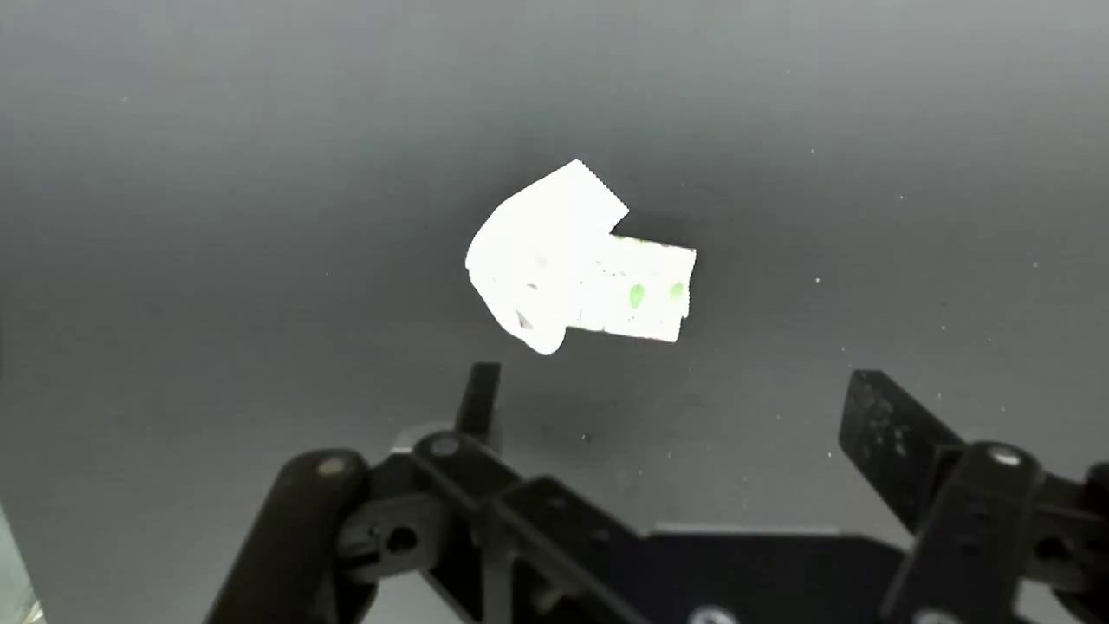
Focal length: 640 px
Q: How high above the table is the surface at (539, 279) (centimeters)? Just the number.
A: 1.5
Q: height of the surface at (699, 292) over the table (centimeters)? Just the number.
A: 0.0
